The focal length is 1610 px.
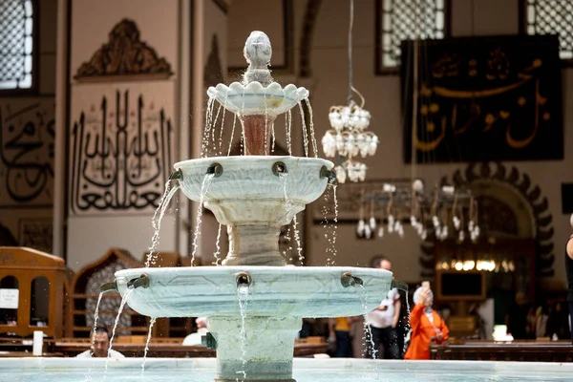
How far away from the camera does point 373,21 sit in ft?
65.3

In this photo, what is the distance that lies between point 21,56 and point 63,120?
5.31m

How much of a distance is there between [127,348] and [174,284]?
575 centimetres

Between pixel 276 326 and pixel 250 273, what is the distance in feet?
1.75

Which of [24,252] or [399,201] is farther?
[399,201]

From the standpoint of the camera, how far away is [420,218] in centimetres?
1910

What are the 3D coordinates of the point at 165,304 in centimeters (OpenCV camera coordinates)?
(-37, 35, 497)

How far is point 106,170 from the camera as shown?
48.2 feet

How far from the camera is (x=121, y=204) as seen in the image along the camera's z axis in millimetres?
14600

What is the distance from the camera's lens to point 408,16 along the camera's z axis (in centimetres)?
2003

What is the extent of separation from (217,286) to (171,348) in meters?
5.30

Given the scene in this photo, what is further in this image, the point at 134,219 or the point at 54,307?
the point at 134,219

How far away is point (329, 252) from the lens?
64.9 ft

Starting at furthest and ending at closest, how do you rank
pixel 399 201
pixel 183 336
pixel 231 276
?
pixel 399 201 > pixel 183 336 > pixel 231 276

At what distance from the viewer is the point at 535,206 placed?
1918cm

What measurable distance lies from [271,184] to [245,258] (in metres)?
0.32

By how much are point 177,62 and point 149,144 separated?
0.78 m

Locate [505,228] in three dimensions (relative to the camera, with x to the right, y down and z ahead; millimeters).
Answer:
(2629, 452, 19354)

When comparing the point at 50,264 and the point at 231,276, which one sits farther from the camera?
the point at 50,264

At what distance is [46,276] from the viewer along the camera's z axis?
11.0m

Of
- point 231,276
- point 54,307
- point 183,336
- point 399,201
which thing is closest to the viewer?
point 231,276

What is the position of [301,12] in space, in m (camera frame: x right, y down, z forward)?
(0.18, -2.16, 19.54)

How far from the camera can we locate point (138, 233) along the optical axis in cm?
1449
